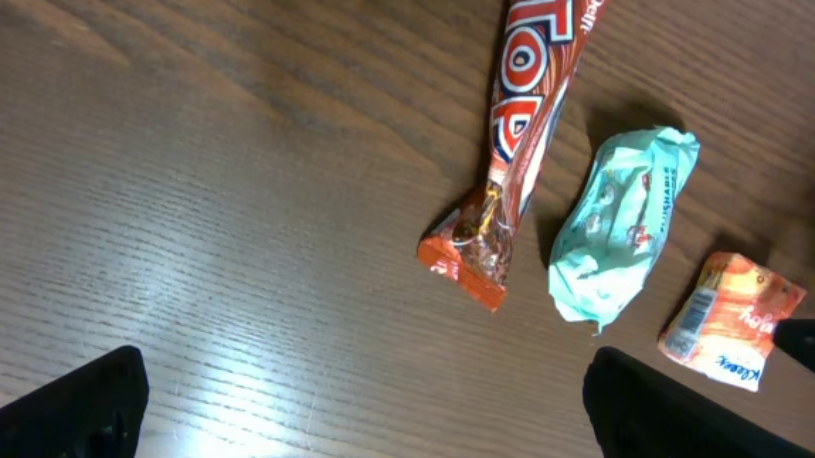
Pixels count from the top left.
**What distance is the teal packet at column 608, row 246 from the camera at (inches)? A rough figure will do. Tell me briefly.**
The depth of the teal packet at column 608, row 246 is 10 in.

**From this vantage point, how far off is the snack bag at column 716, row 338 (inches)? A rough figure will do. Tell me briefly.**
The snack bag at column 716, row 338 appears at a camera distance of 11 in.

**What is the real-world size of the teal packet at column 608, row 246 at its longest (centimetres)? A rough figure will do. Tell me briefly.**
Tip to tip, the teal packet at column 608, row 246 measures about 11 cm.

